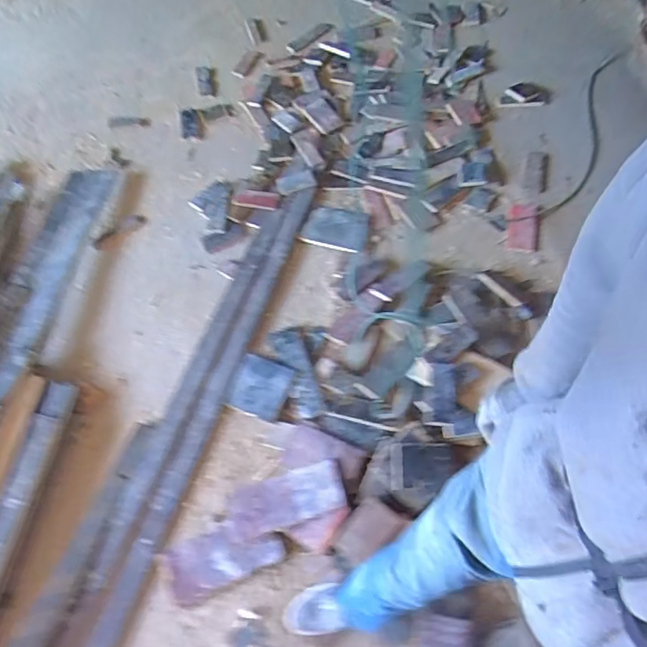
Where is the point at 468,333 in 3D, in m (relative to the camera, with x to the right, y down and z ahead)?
(0.439, 0.030, 1.622)

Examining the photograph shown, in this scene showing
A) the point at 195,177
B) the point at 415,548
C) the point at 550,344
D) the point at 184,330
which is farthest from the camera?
the point at 195,177

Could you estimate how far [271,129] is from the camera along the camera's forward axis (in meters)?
2.27

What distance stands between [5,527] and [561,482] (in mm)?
1482

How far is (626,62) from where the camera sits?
220.5 cm

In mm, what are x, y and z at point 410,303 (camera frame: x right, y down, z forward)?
(280, -65, 1724)

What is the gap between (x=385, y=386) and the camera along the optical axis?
157.8cm

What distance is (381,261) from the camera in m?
1.86

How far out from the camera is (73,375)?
171.5 cm

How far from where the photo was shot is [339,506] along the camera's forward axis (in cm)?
141.3

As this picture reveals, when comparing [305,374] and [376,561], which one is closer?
[376,561]

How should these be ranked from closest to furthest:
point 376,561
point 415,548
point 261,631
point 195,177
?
point 415,548 < point 376,561 < point 261,631 < point 195,177

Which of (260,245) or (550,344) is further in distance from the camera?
(260,245)

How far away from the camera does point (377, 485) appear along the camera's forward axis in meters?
1.44

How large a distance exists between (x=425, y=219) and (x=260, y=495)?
1111 millimetres

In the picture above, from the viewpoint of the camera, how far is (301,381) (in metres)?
1.63

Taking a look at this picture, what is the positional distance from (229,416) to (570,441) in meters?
1.34

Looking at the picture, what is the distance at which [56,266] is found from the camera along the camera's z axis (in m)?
1.93

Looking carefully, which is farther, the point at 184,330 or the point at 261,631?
the point at 184,330

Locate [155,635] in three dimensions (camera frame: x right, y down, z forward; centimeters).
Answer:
(-42.9, 79.8, 136.8)

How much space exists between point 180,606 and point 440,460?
783 millimetres

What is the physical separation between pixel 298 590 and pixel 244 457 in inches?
15.26

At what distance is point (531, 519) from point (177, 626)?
46.49 inches
